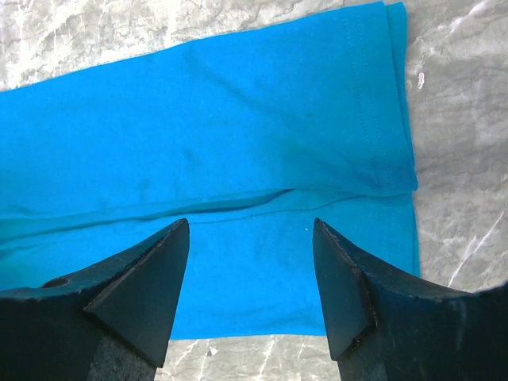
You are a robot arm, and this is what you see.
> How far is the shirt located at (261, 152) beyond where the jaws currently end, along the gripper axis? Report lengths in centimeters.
7.1 centimeters.
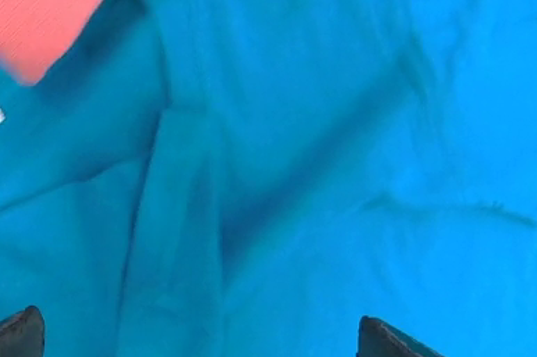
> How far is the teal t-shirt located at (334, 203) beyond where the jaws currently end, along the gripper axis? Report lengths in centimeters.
12.0 centimeters.
